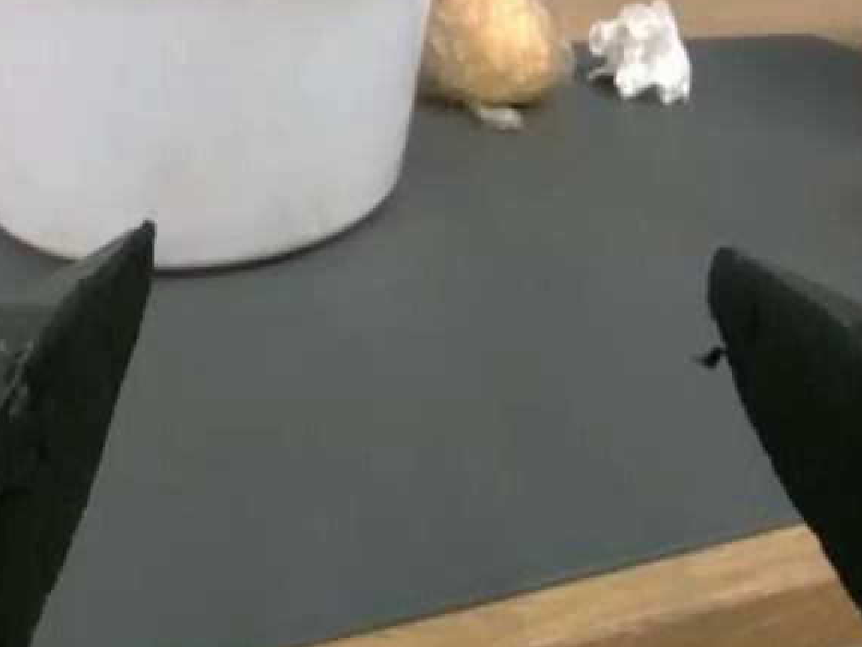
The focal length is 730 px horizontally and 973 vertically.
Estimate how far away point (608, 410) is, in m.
0.212
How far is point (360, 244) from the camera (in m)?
0.281
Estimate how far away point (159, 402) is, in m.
0.204
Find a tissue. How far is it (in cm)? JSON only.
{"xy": [640, 48], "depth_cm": 44.7}
